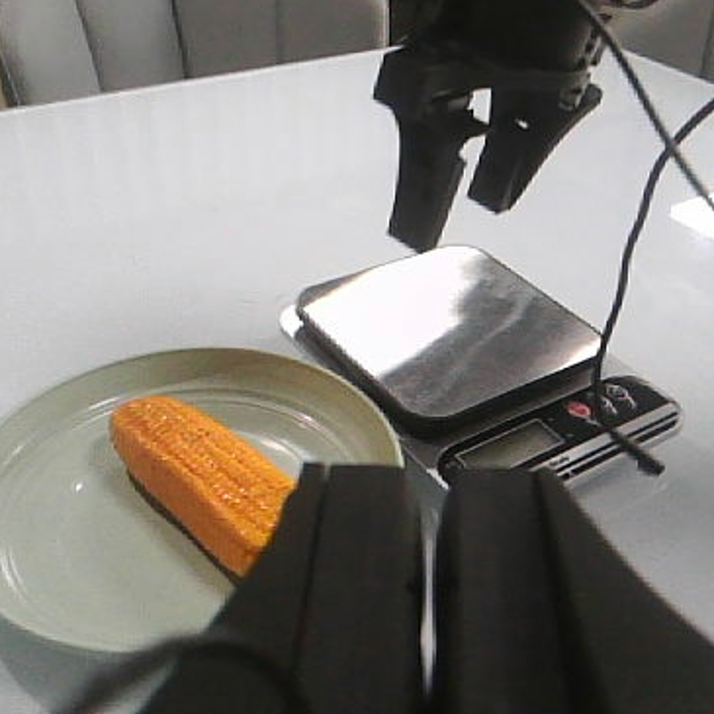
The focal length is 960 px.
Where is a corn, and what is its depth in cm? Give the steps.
Location: (225, 493)
Edges: (164, 510), (231, 430)
Apparent span = √((231 - 164)² + (510 - 430)²) = 104 px
Physical span ≈ 4.4 cm
Distance from the camera = focal length · physical span / apparent span = 960 · 4.4 / 104 = 40.6 cm
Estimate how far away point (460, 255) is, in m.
0.61
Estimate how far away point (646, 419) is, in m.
0.50
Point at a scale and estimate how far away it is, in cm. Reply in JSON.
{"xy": [478, 366], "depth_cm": 50.8}
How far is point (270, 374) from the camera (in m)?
0.52
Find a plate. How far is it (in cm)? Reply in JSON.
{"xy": [55, 538], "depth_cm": 42.4}
